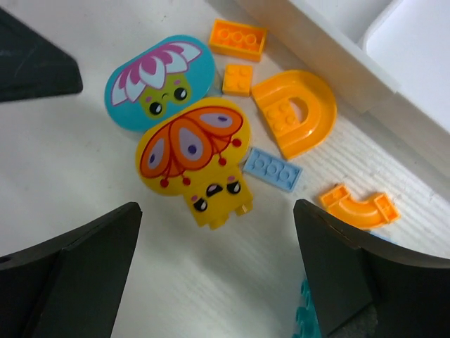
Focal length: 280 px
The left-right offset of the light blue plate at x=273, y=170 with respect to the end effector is 3 centimeters to the right.
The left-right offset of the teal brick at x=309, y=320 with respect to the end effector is 5 centimeters to the right.
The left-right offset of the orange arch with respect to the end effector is 5 centimeters to the right.
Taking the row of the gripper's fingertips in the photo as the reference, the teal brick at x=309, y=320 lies below it.
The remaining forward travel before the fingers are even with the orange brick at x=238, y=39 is 8 centimeters.
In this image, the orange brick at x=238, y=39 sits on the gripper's right.
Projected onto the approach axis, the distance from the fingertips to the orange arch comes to 5 centimeters.
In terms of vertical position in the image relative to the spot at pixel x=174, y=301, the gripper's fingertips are further up.
